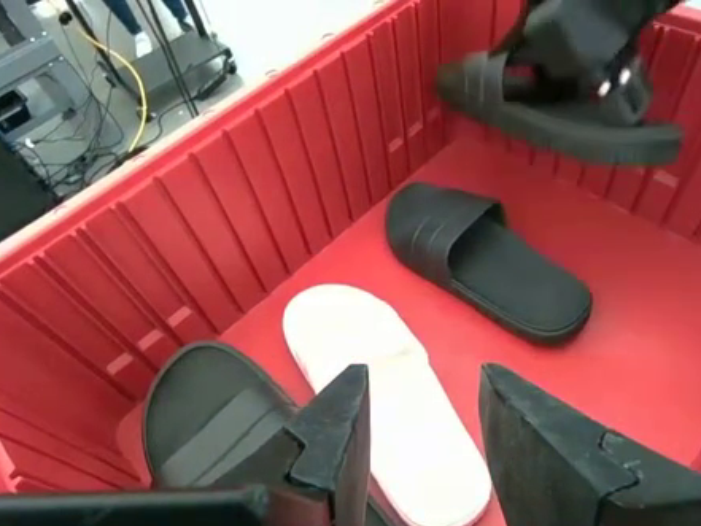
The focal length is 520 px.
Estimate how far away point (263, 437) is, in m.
0.319
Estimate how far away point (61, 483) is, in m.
0.289
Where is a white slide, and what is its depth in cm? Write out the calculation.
Location: (398, 417)
Opposite edges: (312, 286), (474, 524)
Size in pixels = sqrt((474 - 312)**2 + (524 - 286)**2) = 288 px
Actual size ~ 24.8 cm
Depth = focal length * actual size / size in pixels = 520 * 24.8 / 288 = 44.8 cm
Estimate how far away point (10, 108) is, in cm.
205.8
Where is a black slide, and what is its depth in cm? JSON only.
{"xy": [563, 121], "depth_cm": 38.2}
